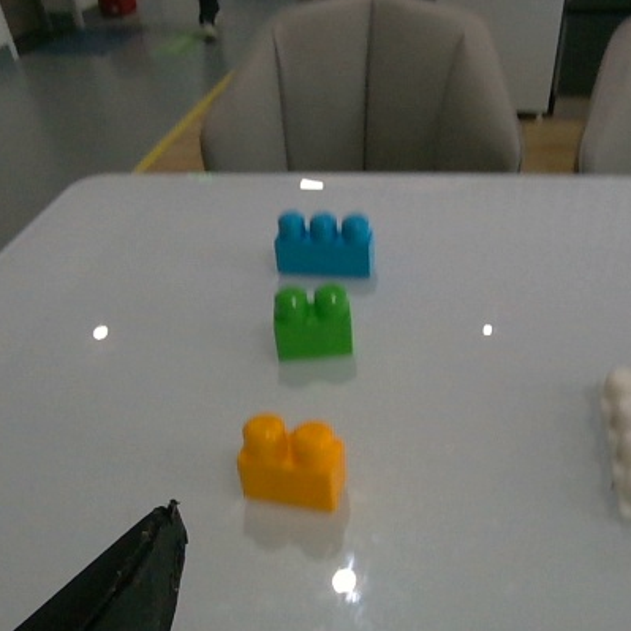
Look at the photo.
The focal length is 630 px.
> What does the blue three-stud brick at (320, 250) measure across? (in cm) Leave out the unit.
6.1
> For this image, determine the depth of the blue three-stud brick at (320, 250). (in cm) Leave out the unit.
62.0
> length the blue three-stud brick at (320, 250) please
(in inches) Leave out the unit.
3.7
